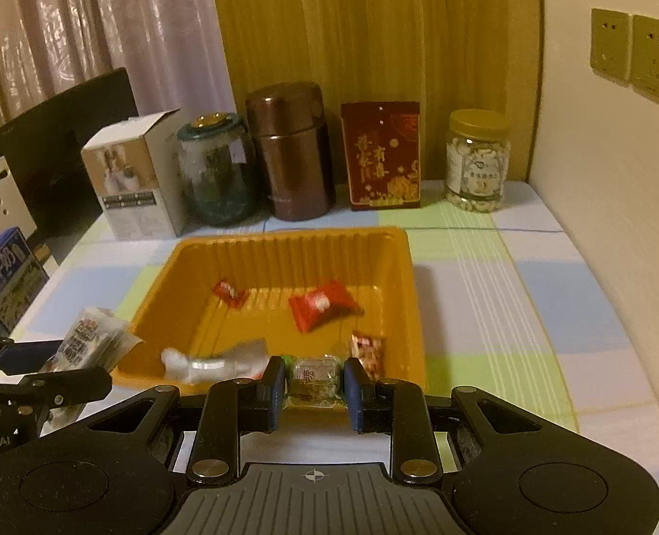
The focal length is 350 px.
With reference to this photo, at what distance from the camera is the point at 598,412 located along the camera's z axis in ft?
0.79

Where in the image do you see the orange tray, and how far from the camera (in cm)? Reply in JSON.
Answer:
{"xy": [411, 306], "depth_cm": 29.1}

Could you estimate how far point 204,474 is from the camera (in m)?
0.05

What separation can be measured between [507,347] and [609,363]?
0.13 metres

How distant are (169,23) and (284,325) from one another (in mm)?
1382

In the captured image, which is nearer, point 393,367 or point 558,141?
point 393,367

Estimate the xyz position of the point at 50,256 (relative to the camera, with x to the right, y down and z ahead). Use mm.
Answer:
(-840, -44, 828)

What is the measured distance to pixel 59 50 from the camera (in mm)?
1037

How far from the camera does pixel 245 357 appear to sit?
0.31 meters

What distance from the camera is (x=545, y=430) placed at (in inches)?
2.43

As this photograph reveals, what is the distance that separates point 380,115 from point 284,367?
1.298 feet

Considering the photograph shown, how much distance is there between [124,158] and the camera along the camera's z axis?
43.8 centimetres

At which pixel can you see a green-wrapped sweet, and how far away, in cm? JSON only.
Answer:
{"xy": [315, 380], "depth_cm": 12.4}

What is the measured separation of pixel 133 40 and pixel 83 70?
27.8cm

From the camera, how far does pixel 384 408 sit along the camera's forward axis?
0.299 ft

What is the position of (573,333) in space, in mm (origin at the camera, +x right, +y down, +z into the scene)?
(267, 69, 315)

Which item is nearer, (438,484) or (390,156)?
(438,484)

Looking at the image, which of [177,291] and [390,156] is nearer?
[177,291]

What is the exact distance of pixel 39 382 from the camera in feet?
0.36

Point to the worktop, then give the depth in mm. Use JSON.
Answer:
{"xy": [528, 294], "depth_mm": 366}
